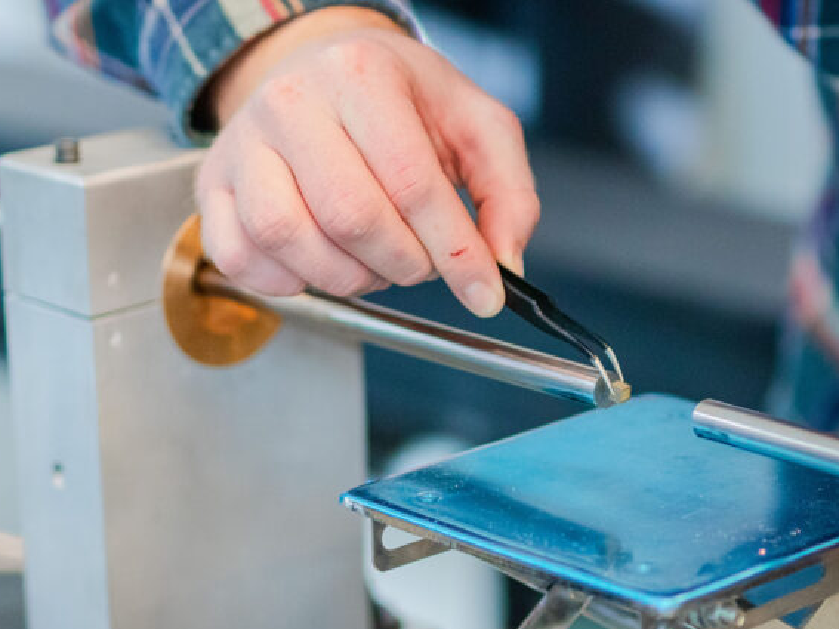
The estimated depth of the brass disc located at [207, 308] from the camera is 125 centimetres.
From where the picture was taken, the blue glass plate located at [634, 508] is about 103 centimetres away.
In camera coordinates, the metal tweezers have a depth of 111 centimetres.
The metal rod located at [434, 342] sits 116 centimetres from the camera.
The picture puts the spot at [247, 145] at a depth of 114 centimetres.
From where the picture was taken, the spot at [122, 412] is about 121 centimetres away.
